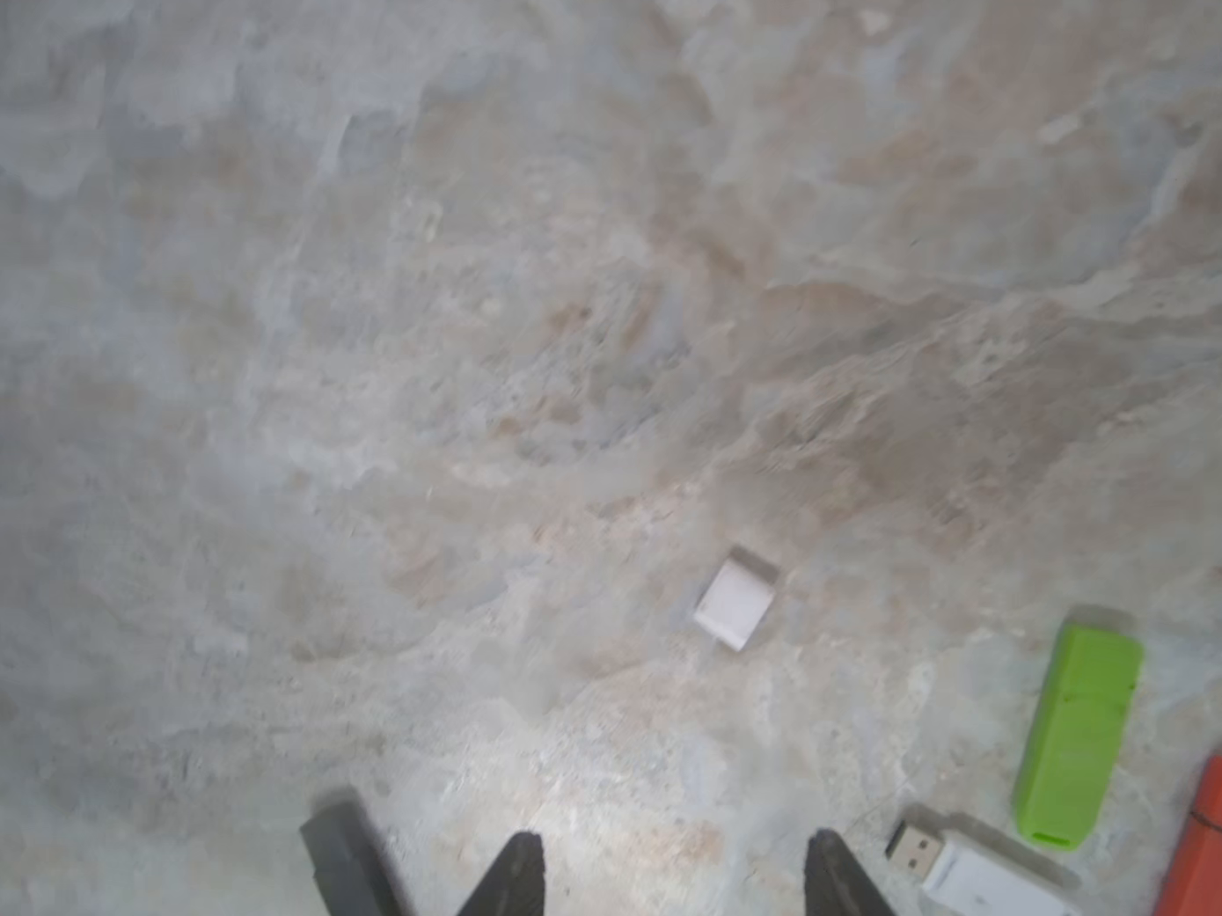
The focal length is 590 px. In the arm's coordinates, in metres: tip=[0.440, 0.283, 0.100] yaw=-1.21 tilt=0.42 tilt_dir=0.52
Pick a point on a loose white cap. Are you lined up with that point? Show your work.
Loose white cap: pixel (735, 606)
Where the gripper would land: (697, 687)
Error right in the image ≈ 0.011 m
Error up in the image ≈ 0.023 m
Image right, in the arm's axes = (cos(yaw), sin(yaw)) = (cos(-1.21), sin(-1.21)) = (0.353, -0.936)
Image up, in the arm's axes = (-sin(yaw), cos(yaw)) = (0.936, 0.353)
Move = error right × image right + error up × image up = 0.011 × (0.353, -0.936) + 0.023 × (0.936, 0.353) = (0.025, -0.002) m
Goal = tip + move = (0.440, 0.283) + (0.025, -0.002) = (0.465, 0.281) m
Distance to move = √(0.025² + (-0.002)²) = 0.025 m
Lined up (within 0.02 m)? 0.025 ≥ 0.02, so no
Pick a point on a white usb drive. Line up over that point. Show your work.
White usb drive: pixel (987, 891)
Where the gripper would land: (697, 687)
Error right in the image ≈ 0.085 m
Error up in the image ≈ -0.055 m
Image right, in the arm's axes = (cos(yaw), sin(yaw)) = (cos(-1.21), sin(-1.21)) = (0.353, -0.936)
Image up, in the arm's axes = (-sin(yaw), cos(yaw)) = (0.936, 0.353)
Move = error right × image right + error up × image up = 0.085 × (0.353, -0.936) + (-0.055) × (0.936, 0.353) = (-0.021, -0.099) m
Goal = tip + move = (0.440, 0.283) + (-0.021, -0.099) = (0.419, 0.184) m
Distance to move = √((-0.021)² + (-0.099)²) = 0.101 m
Lined up before moving (within 0.02 m)? 0.101 ≥ 0.02, so no
